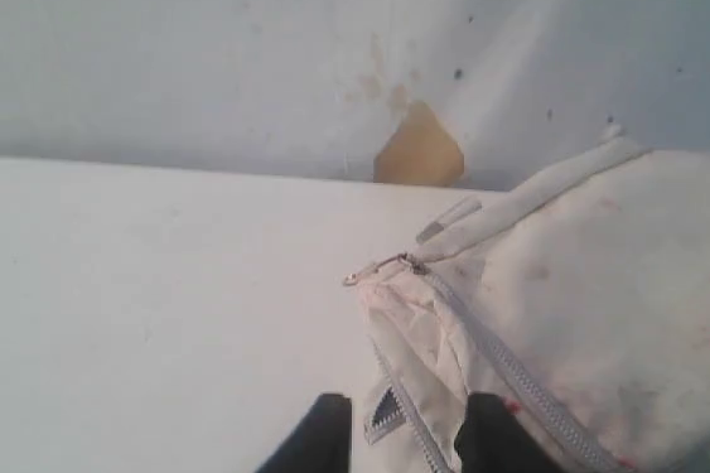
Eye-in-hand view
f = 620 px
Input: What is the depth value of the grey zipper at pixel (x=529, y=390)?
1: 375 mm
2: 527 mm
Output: 1: 375 mm
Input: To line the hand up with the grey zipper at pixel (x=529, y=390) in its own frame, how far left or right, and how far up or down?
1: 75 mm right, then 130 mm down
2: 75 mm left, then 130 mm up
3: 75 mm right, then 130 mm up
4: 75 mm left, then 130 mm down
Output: 1: 75 mm right, then 130 mm down
